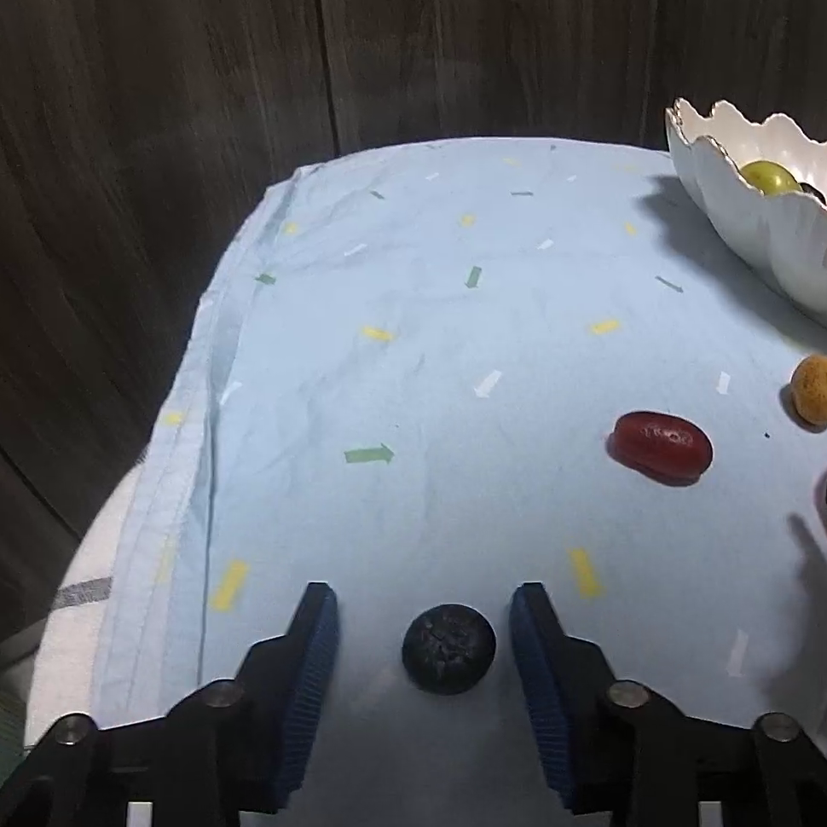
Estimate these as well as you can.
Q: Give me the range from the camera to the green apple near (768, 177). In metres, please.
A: 0.221
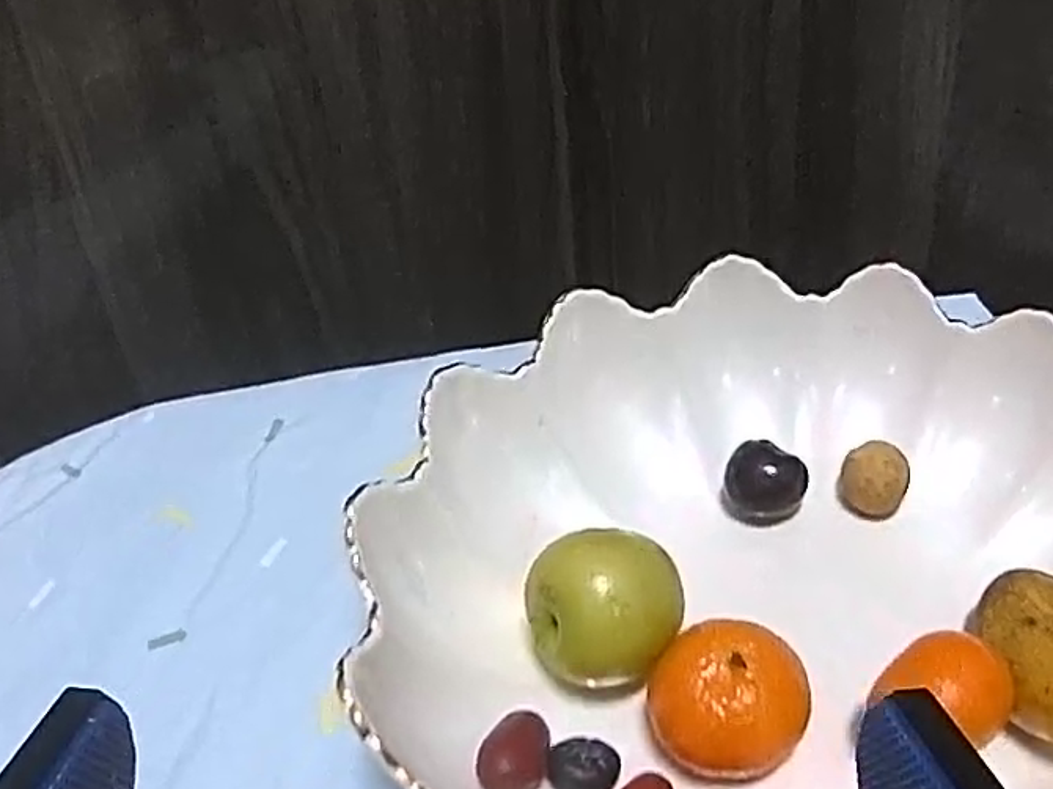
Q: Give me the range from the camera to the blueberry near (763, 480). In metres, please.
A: 0.330
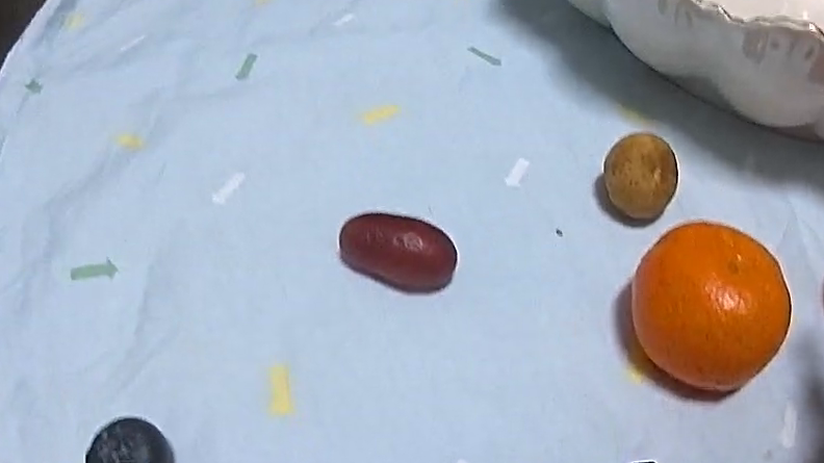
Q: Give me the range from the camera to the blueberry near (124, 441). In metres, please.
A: 0.140
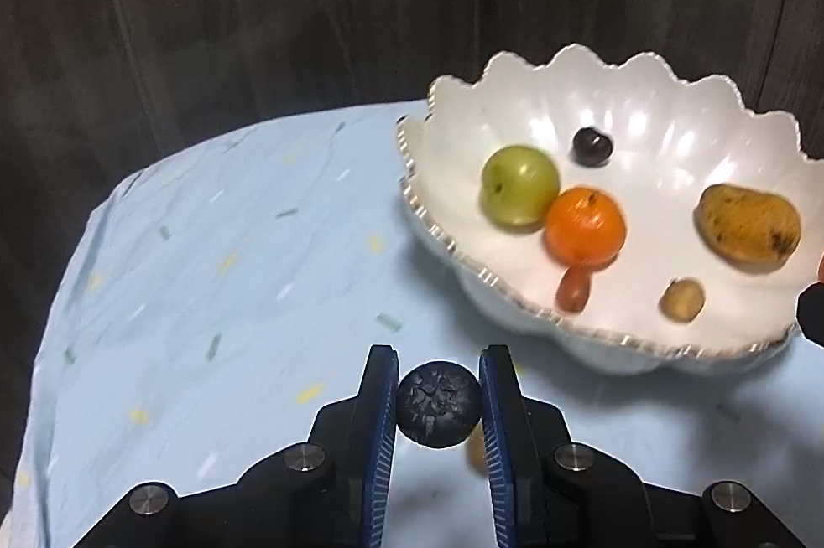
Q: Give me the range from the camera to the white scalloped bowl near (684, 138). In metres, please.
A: 0.362
